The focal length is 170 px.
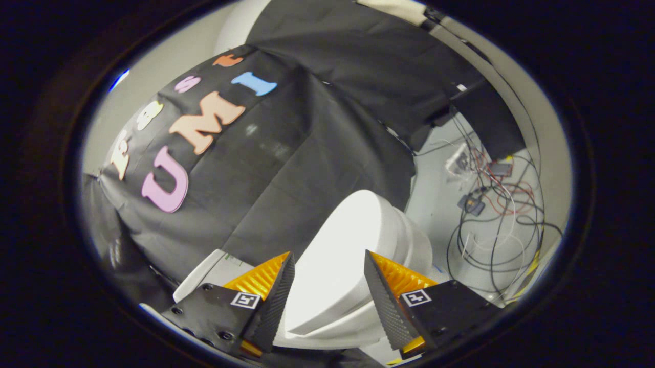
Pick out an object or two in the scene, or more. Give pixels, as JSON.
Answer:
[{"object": "lid", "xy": [340, 260]}, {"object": "toilet", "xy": [409, 245]}]

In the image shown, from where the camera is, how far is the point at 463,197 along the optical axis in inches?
20.79

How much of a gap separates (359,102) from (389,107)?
0.638 ft

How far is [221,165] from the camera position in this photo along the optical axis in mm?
637

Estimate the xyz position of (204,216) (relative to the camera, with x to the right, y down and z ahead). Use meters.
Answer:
(-0.573, 0.133, 0.592)

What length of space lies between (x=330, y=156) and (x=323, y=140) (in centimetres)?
10.9

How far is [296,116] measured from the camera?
0.80 m

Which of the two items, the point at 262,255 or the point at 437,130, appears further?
the point at 437,130

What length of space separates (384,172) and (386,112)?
18.00 inches

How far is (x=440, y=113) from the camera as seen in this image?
2.626 feet

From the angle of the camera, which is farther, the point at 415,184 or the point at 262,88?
the point at 415,184

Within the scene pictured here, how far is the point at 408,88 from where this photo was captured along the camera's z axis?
2.408ft

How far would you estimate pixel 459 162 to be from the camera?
593mm

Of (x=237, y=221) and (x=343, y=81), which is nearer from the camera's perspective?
(x=237, y=221)

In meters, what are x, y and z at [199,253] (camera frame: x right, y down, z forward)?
(-0.612, 0.337, 0.545)

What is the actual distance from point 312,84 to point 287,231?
1012 millimetres

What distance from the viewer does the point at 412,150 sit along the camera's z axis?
105.5cm

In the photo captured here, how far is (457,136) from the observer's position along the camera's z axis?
2.314 feet
